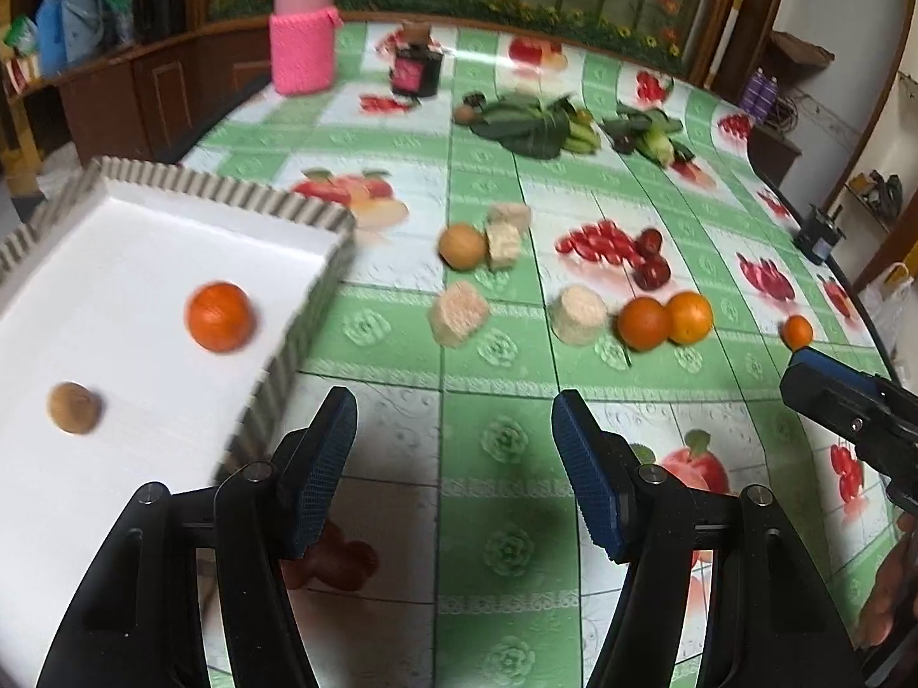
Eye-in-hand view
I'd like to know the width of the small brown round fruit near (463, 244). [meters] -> 0.027 meters
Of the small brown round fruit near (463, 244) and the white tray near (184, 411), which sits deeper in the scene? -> the small brown round fruit
